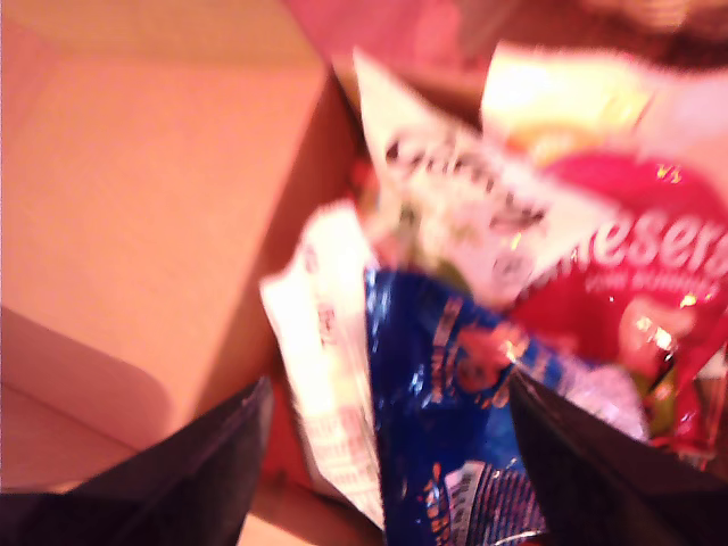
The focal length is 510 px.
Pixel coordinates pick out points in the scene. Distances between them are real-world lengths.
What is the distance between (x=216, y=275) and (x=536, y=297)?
14.9 cm

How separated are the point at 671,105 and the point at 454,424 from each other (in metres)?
0.156

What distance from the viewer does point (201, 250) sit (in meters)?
0.250

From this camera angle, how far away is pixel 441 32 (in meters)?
0.319

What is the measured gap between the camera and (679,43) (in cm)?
27.8

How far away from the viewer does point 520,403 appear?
0.122 metres

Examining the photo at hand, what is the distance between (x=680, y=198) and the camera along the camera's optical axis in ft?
0.707

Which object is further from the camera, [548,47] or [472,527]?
[548,47]

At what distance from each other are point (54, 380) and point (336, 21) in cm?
27.3

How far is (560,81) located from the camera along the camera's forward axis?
0.726 feet

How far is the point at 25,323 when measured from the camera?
269 mm

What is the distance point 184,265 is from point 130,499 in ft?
0.614

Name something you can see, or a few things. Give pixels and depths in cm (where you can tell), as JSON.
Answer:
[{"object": "pale white strip", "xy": [323, 340]}, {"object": "shiny dark blue plastic bag", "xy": [455, 421], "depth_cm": 17.6}]

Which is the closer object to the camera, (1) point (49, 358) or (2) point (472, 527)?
(2) point (472, 527)

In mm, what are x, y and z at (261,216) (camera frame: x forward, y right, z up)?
(245, -53, 30)

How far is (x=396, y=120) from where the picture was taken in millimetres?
233

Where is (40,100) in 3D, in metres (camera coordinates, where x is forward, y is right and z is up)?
(0.328, -0.211, 0.114)

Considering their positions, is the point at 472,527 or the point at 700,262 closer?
the point at 472,527
